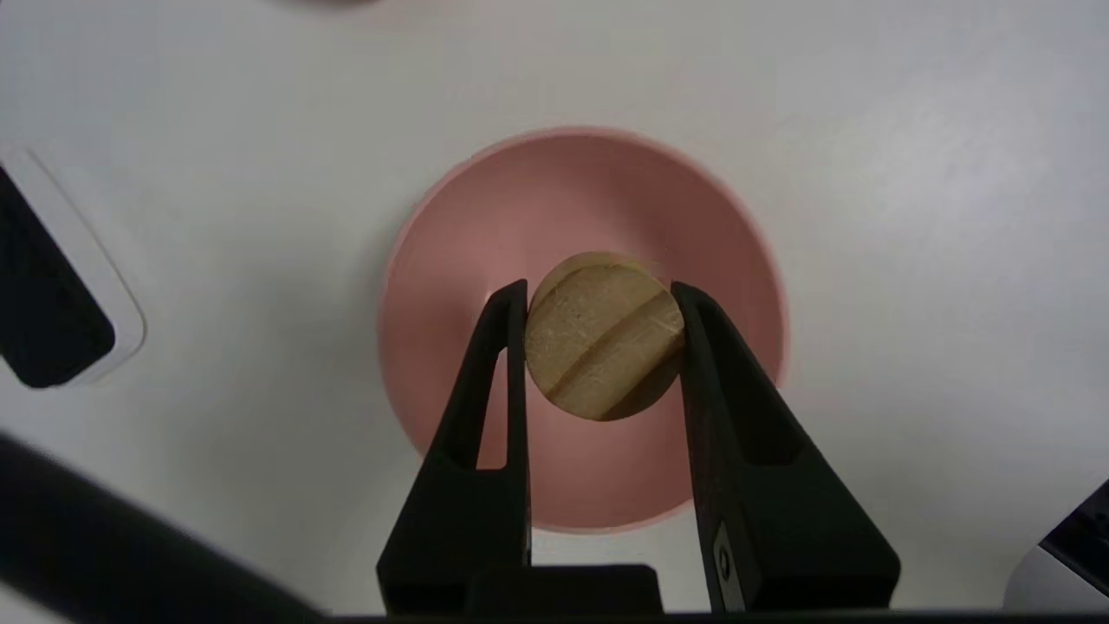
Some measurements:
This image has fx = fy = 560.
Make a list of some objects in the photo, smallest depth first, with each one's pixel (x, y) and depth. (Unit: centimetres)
pink bowl: [522, 205]; 24.2 cm
black and white device: [1068, 570]; 25.8 cm
black and white device: [68, 315]; 28.4 cm

